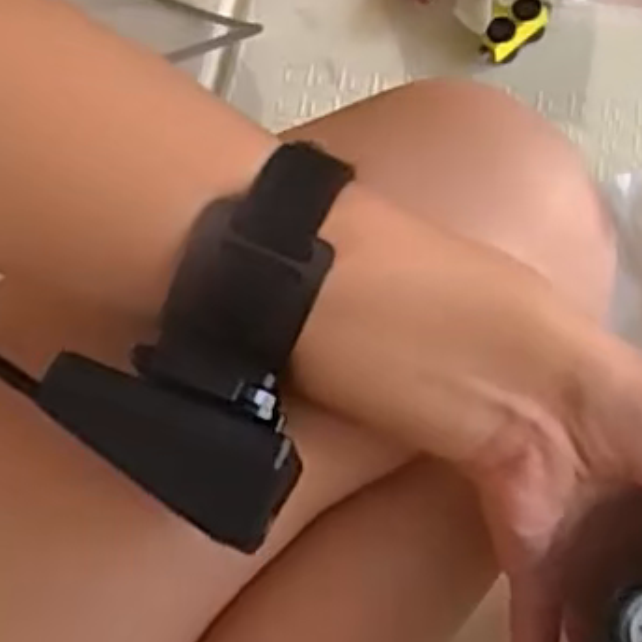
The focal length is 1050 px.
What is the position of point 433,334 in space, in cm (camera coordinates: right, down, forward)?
(3.1, 0.3, 29.0)

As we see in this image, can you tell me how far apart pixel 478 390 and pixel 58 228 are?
0.12m

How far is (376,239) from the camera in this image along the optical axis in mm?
288

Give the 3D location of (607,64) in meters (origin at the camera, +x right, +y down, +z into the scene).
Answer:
(0.148, -0.133, 0.521)

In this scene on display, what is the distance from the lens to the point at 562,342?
29.0cm

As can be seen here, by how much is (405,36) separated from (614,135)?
122 mm

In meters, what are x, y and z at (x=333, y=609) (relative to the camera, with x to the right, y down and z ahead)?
(0.006, 0.090, 0.360)

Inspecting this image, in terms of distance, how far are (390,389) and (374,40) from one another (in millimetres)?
294

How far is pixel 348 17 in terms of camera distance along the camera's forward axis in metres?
0.55

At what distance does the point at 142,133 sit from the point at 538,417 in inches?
5.18

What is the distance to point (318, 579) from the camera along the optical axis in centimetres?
35.7

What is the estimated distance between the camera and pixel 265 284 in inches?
11.15

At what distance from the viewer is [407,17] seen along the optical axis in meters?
0.54

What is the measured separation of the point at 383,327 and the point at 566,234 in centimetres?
10.5

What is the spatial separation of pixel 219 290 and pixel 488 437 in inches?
3.33

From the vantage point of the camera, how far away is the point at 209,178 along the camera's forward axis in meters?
0.28

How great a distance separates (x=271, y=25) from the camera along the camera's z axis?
1.828 feet

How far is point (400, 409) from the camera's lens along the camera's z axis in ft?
0.99
